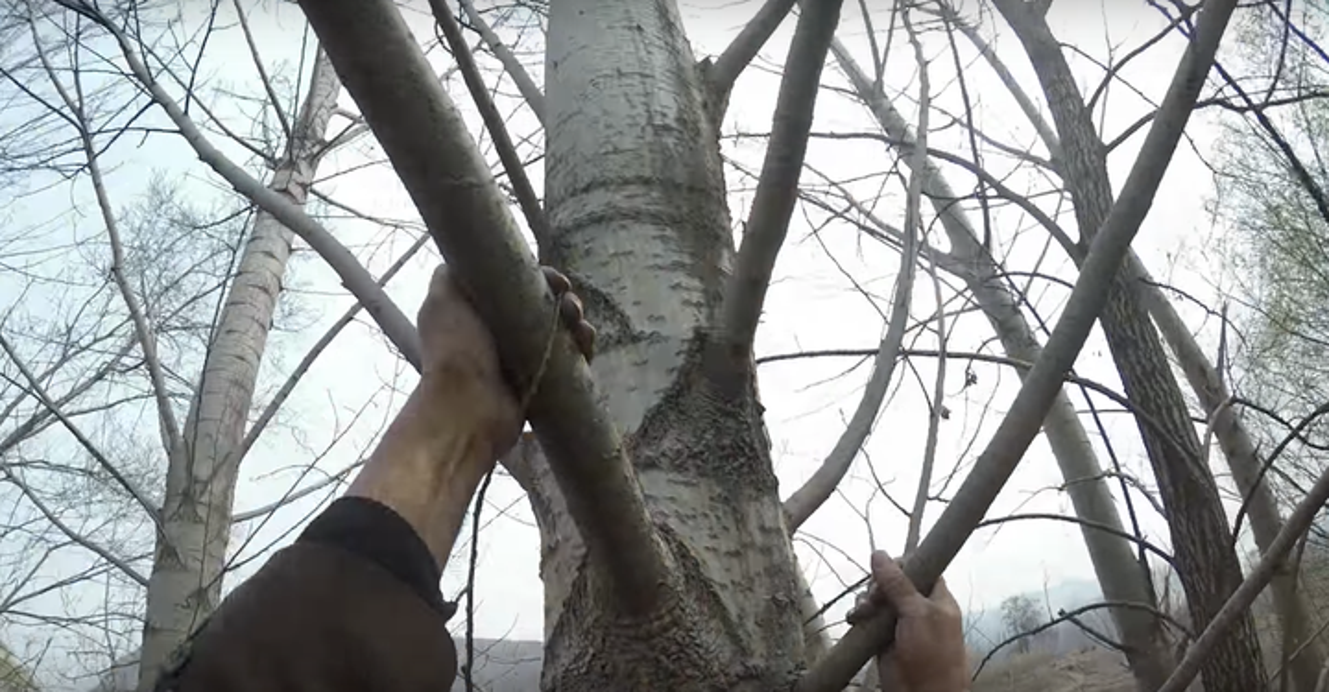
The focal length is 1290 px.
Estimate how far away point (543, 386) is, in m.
0.77
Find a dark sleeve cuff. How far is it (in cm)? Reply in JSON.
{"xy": [381, 545], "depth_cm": 79.8}
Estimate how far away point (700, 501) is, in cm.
96.8
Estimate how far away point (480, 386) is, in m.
0.86
